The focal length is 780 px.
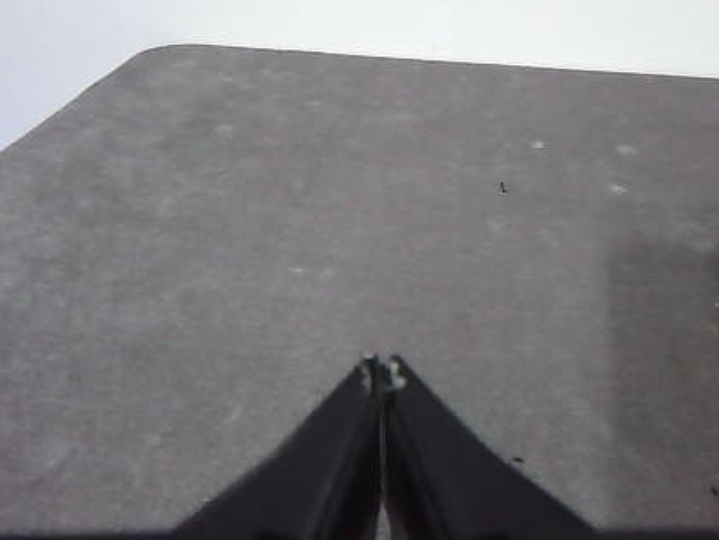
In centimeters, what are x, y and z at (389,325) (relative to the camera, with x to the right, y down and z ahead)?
(1.4, 2.7, 37.4)

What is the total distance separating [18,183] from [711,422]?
0.410m

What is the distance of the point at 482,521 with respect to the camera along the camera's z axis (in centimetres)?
8.0

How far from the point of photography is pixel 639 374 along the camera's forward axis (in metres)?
0.348

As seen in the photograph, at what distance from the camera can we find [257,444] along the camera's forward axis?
1.007ft

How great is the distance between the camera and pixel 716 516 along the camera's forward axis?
11.10 inches

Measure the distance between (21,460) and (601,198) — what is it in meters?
0.359

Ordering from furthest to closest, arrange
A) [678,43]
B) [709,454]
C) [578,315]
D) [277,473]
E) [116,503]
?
[678,43]
[578,315]
[709,454]
[116,503]
[277,473]

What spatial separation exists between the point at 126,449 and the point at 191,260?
0.137 m

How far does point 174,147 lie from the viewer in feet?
1.786

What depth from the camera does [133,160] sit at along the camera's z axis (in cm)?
52.2

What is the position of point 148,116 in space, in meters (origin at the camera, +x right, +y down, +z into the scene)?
(-0.162, -0.119, 0.603)

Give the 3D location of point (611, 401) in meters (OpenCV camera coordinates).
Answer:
(0.107, 0.056, 0.332)

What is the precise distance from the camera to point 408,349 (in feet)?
1.177

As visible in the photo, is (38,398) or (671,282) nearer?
(38,398)

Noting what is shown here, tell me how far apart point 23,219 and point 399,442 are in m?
0.403

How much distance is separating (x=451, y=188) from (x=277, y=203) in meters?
0.113

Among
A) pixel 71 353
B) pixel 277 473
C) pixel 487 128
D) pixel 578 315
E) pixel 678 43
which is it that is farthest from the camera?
pixel 678 43

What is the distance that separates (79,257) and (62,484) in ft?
0.523

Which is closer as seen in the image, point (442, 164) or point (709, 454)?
point (709, 454)

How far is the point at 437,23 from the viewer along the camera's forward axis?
0.711m

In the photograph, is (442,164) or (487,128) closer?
(442,164)

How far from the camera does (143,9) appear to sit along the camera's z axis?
74.3 centimetres
